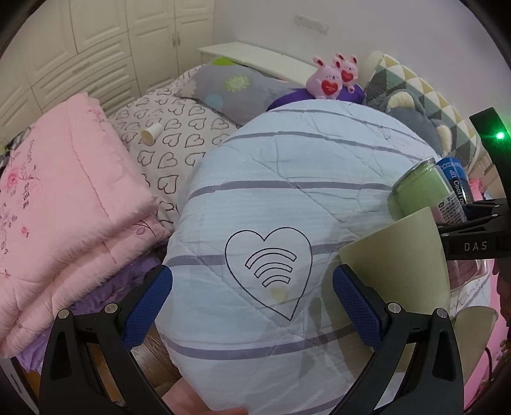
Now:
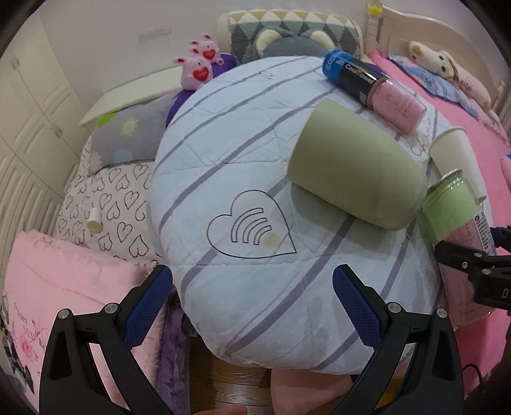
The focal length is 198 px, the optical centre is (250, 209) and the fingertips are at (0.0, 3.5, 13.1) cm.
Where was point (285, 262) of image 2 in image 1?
[274, 321]
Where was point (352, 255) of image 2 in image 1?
[329, 358]
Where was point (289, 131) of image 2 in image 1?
[371, 203]
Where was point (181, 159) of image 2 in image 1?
[261, 150]
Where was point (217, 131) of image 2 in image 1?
[311, 151]
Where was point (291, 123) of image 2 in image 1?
[377, 197]
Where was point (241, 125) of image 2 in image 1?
[335, 163]
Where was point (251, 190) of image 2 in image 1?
[300, 231]
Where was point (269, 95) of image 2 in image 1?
[376, 154]
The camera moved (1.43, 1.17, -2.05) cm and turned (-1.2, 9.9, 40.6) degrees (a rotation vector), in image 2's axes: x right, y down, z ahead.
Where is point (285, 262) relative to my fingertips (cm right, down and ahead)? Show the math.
In image 1: (274, 321)
Lens distortion: too large to triangulate
Depth by eye: about 14.3 cm
Right of the camera = (x - centre x) * depth / focal length = (285 - 250) * 14.3 / 198 = 2.5 cm
Down from the camera = (y - centre y) * depth / focal length = (262 - 209) * 14.3 / 198 = 3.8 cm
Offset = (right, down, depth) - fingertips = (2.5, 3.8, 14.3) - (0.0, 3.5, 13.1) = (2.5, 0.3, 1.2) cm
Is that point where the fingertips would close? maybe
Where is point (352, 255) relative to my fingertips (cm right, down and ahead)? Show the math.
In image 1: (329, 358)
Lens distortion: too large to triangulate
Depth by eye: about 13.9 cm
Right of the camera: about 8.0 cm
Down from the camera: about 3.6 cm
Offset = (right, down, depth) - fingertips = (8.0, 3.6, 13.9) - (0.0, 3.5, 13.1) = (8.0, 0.1, 0.8) cm
Is that point where the fingertips would close? no
